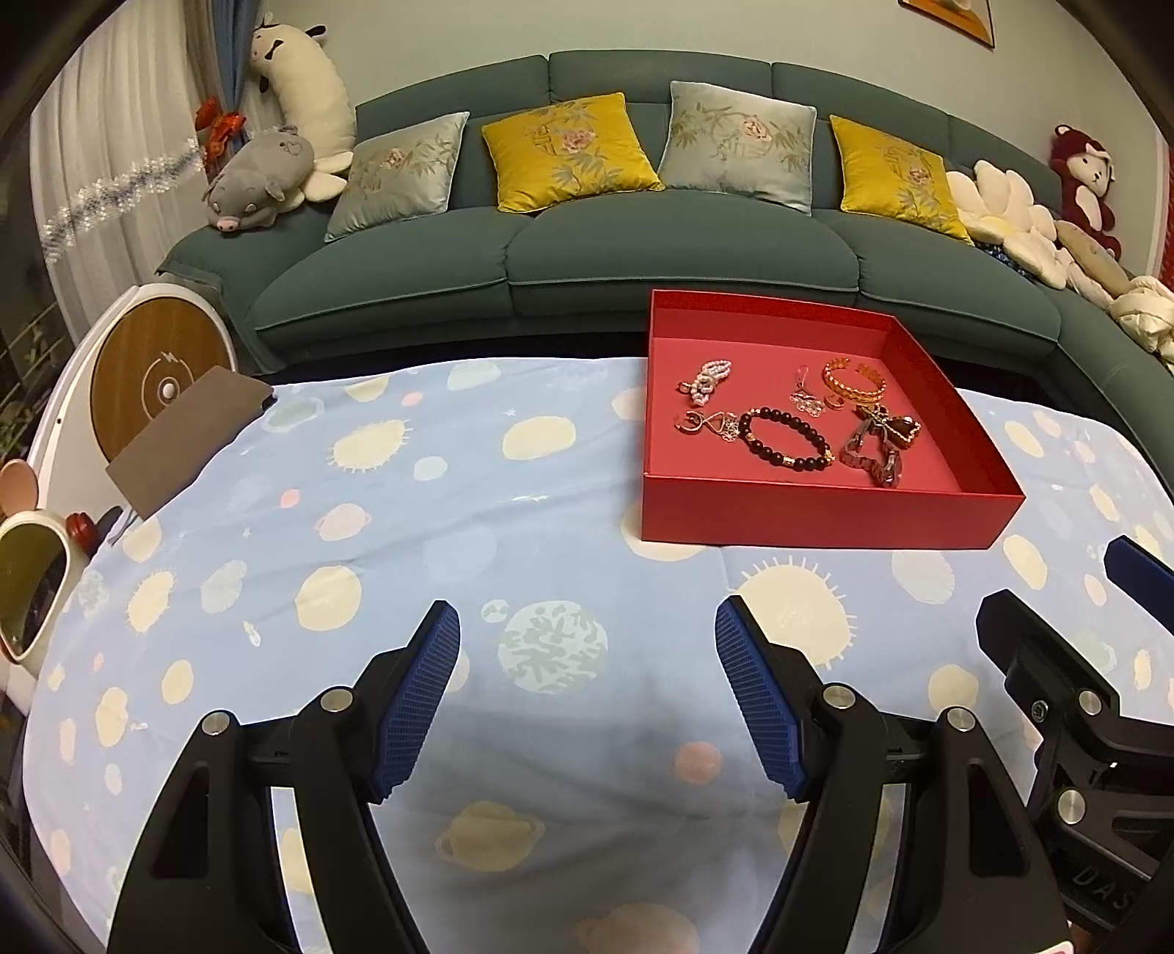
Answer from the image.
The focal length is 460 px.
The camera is 19.6 centimeters above the work surface.
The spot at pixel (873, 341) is 2.1 centimeters above the work surface.
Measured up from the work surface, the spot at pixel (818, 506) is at 3.6 centimeters.
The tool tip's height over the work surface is 7.8 centimeters.
